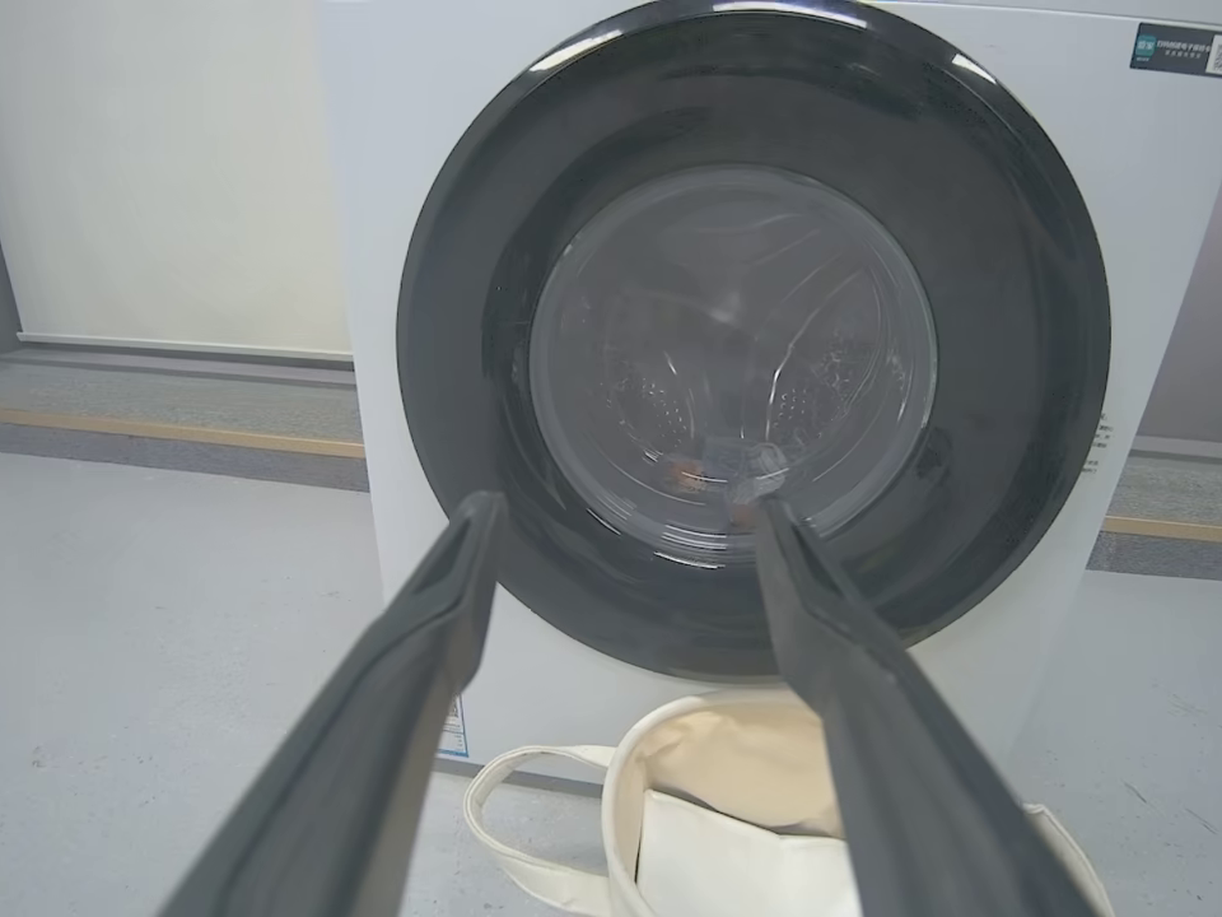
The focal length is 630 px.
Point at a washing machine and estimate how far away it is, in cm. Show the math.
Position in the image: (774, 240)
Endpoints: (358, 381), (1152, 381)
Size in the image = 1152 − 358 = 794 px
Actual size ≈ 59.0 cm
Depth = focal length × actual size ÷ size in the image = 630 × 59.0 ÷ 794 = 46.8 cm
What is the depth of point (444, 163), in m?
0.408
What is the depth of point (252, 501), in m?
1.233
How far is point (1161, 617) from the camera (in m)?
1.008
